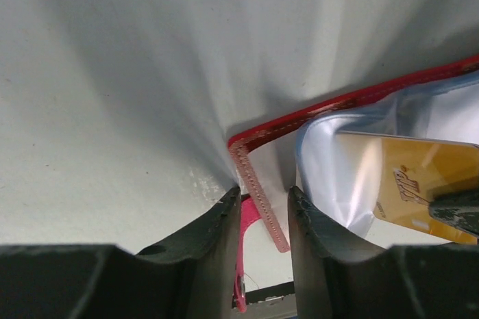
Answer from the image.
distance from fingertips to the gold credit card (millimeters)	77
